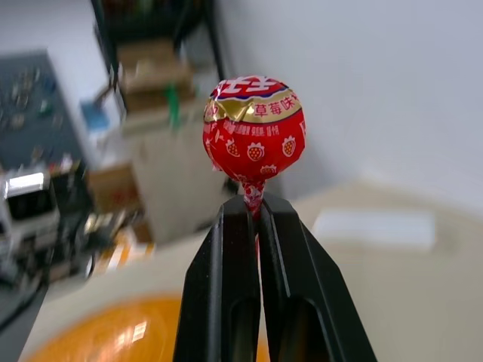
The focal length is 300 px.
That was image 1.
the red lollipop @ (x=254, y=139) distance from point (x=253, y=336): 5 centimetres
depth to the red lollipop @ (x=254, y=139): 8 centimetres
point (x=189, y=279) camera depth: 6 centimetres
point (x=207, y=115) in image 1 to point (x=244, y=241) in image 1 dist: 4 centimetres
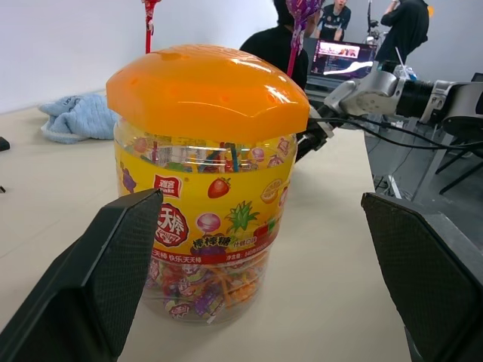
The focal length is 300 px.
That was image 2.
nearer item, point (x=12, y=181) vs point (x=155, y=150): point (x=155, y=150)
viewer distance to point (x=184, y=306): 21 centimetres
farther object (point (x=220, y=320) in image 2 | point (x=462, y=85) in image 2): point (x=462, y=85) in image 2
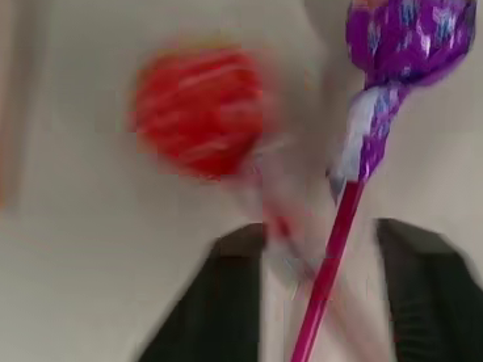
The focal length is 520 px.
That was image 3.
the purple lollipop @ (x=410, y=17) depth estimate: 9 centimetres
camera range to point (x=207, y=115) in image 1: 8 centimetres
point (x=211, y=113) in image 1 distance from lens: 8 centimetres
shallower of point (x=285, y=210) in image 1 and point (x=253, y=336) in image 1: point (x=253, y=336) in image 1
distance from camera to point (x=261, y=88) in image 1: 8 centimetres
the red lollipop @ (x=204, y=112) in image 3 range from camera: 9 centimetres
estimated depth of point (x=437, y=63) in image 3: 9 centimetres
